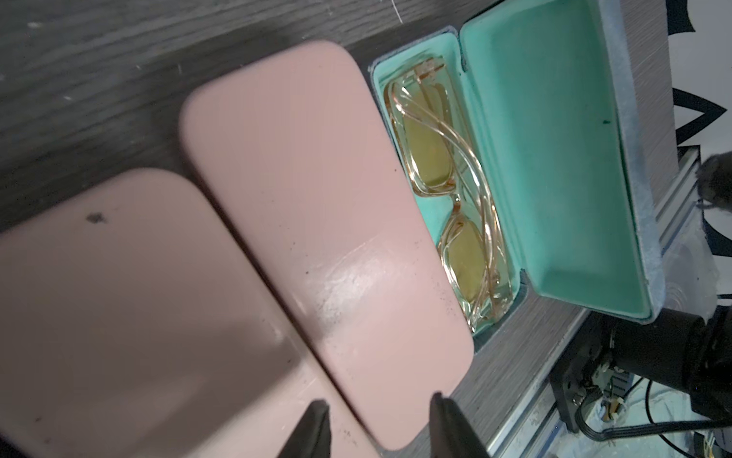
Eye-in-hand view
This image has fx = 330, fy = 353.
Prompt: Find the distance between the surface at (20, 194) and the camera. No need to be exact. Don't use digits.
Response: Ninety-nine millimetres

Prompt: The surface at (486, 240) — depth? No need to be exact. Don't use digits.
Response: One hundred eighty-seven millimetres

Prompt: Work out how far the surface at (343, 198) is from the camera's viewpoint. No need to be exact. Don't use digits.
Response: One hundred twenty millimetres

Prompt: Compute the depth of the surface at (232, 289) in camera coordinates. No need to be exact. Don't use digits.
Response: One hundred two millimetres

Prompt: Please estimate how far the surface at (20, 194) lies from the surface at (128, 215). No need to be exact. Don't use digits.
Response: Forty-two millimetres

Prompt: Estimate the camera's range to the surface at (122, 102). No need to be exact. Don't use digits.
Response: One hundred ten millimetres

